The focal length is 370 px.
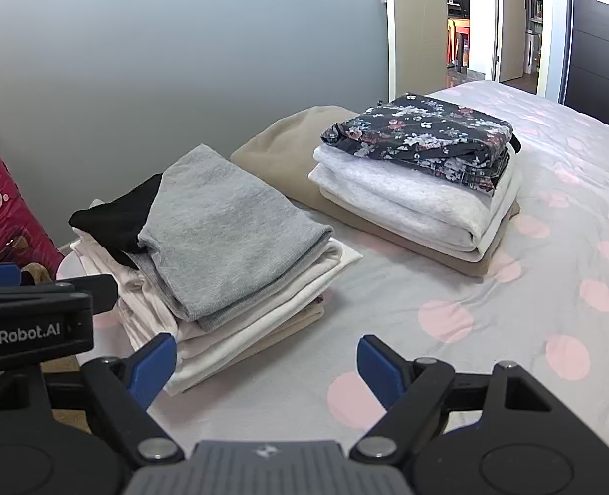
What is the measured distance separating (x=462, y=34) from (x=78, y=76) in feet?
11.60

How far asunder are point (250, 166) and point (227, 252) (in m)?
0.41

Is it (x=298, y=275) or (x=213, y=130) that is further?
(x=213, y=130)

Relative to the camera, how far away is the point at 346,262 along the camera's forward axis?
423mm

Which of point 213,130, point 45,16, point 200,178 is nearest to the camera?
point 200,178

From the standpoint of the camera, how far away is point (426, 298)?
0.48m

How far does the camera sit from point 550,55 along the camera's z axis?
173.0 cm

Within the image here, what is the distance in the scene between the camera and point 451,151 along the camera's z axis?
444mm

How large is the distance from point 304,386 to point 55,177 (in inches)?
50.92

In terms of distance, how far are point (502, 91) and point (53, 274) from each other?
184.1 cm

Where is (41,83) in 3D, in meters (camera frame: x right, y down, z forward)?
(-0.907, -0.584, 0.976)

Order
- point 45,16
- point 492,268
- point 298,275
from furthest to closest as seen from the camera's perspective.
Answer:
point 45,16 → point 492,268 → point 298,275

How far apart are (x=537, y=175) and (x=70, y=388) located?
0.92m

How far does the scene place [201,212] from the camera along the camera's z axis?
1.219ft

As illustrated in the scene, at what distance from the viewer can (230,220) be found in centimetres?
37.2

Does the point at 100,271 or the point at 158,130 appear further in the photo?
the point at 158,130

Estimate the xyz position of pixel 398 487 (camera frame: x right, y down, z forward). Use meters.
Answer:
(0.016, 0.037, 0.048)

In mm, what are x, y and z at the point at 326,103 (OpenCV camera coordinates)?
(124, -762, 1883)

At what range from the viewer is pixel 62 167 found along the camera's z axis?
1.18 m

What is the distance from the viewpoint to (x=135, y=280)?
0.32 m

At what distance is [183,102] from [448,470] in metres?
1.58

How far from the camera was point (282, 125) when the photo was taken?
0.77m
